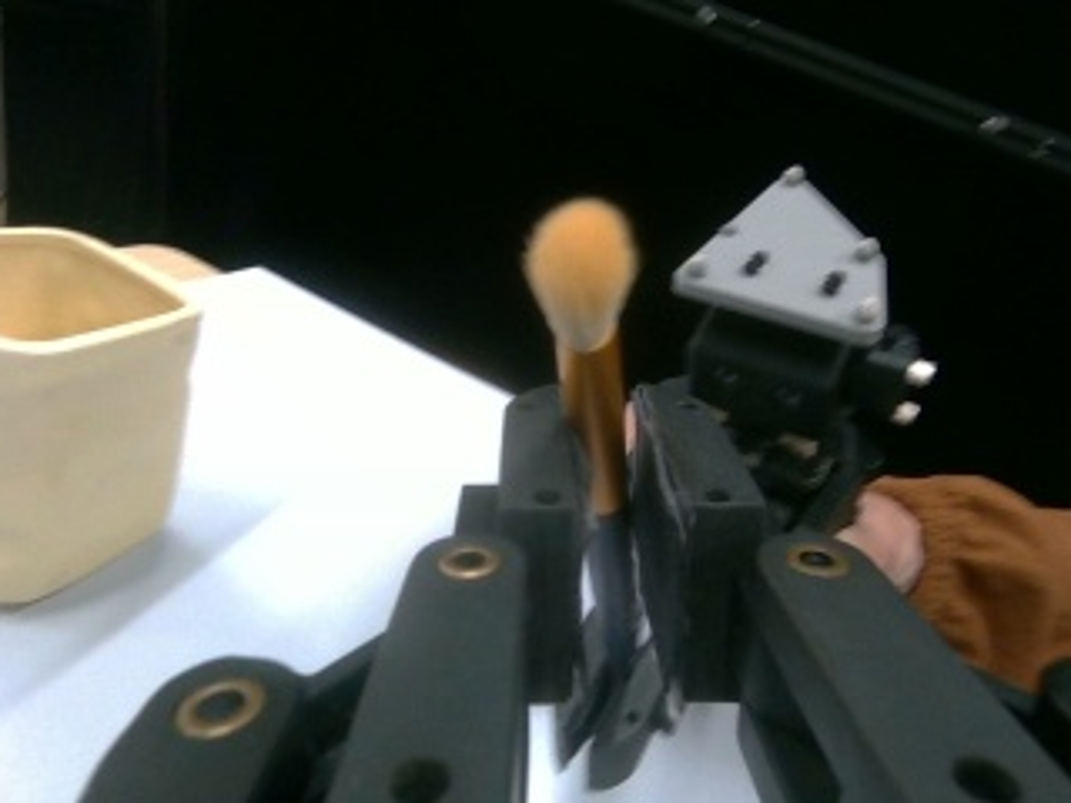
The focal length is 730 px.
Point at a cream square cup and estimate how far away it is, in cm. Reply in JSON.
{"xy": [5, 409], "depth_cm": 21.8}
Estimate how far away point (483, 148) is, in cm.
111.1
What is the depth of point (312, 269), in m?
1.28
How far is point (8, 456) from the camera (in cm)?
22.5
